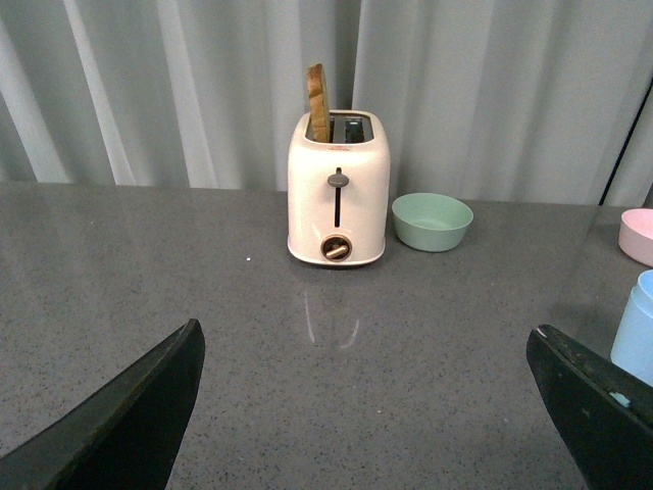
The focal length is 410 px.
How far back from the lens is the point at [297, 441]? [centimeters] 34.0 centimeters
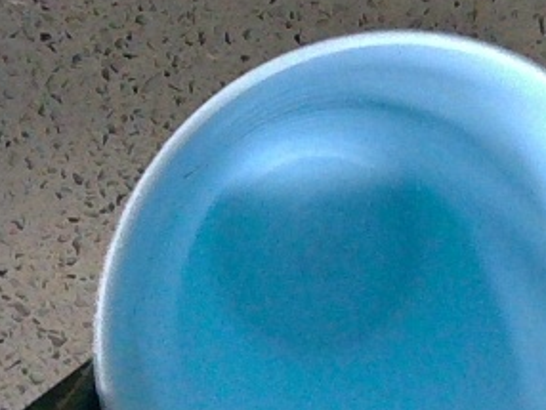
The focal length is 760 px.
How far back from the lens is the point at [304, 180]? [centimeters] 17.3 centimeters
